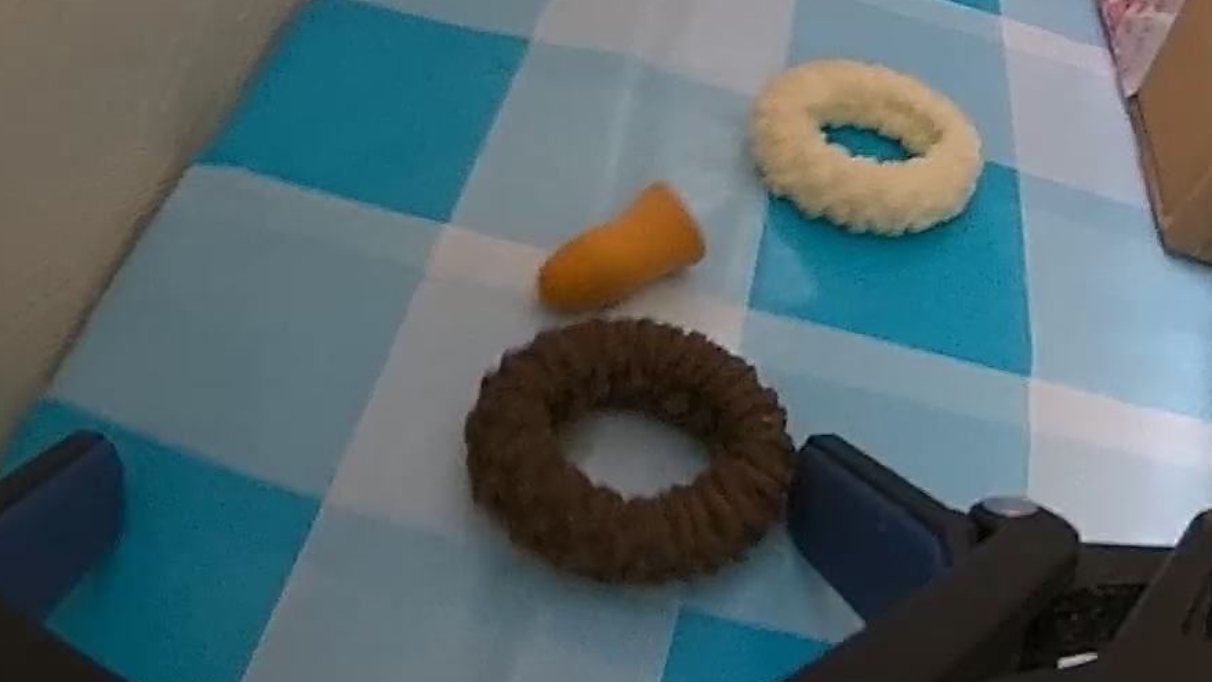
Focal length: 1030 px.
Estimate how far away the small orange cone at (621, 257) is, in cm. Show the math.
Actual size ≈ 2.9 cm
Opposite edges: (548, 306), (690, 212)
Apparent size = √((690 - 548)² + (306 - 212)²) = 170 px
Depth = focal length · actual size / apparent size = 1030 · 2.9 / 170 = 17.6 cm
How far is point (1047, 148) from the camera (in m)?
0.204
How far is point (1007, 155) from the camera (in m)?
0.202
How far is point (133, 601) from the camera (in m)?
0.139
